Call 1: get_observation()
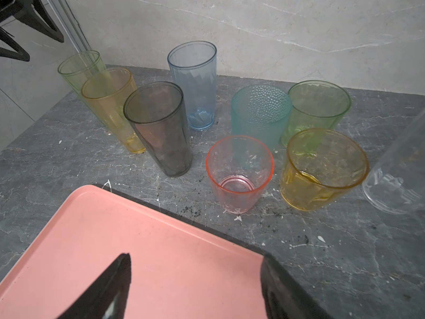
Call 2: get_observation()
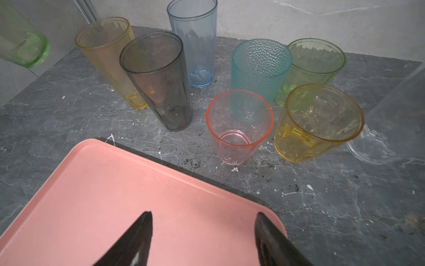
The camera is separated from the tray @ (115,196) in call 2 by twenty-four centimetres.
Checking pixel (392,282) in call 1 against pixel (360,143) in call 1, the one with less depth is pixel (392,282) in call 1.
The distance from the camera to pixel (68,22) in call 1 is fifty-four centimetres.
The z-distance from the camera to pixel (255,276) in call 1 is twenty-four centimetres.
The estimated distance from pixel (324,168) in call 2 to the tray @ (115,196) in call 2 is thirty-four centimetres.
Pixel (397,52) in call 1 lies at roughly thirty-eight centimetres from the camera.
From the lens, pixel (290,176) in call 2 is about twenty-three centimetres away.
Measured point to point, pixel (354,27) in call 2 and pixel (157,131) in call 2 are forty-nine centimetres apart.
